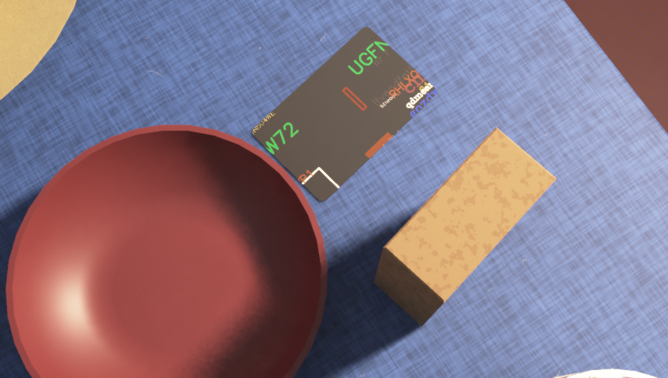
Please give distance of the card at <344, 113> from the surface at <387, 95>.
Answer:
0.025 metres
how far is the surface at <552, 257> from the box at <460, 225> in real life
Answer:
0.112 metres
depth of the bowl at <168, 263>
Answer:
0.440 metres
How much distance lies between the surface at <566, 367> and the bowl at <168, 263>, point to point?
Answer:
0.202 metres
Estimate the real-world distance between the surface at <268, 84> and the surface at <42, 239>.
Answer:
0.139 metres
Camera distance of the surface at <552, 257>?
Answer:
0.444 metres
